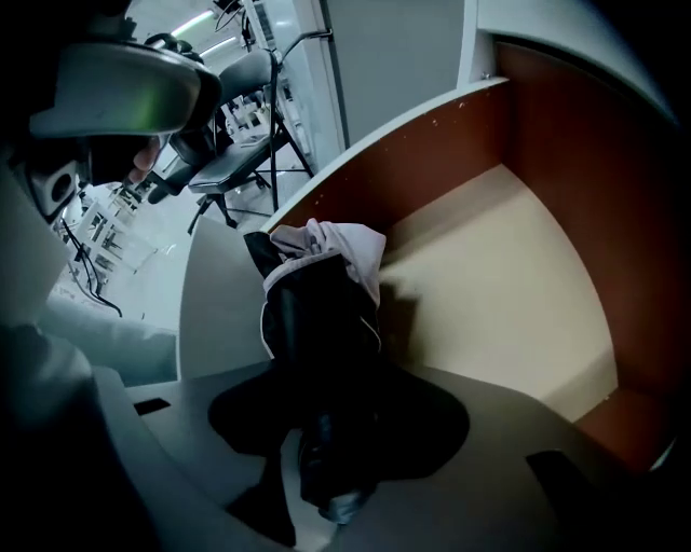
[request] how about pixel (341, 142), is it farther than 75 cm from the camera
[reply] no
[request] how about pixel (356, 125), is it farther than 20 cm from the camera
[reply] yes
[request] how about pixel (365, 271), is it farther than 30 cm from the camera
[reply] no
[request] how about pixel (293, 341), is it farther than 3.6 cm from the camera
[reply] yes
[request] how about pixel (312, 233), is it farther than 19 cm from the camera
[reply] no
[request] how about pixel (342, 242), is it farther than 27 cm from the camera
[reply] no
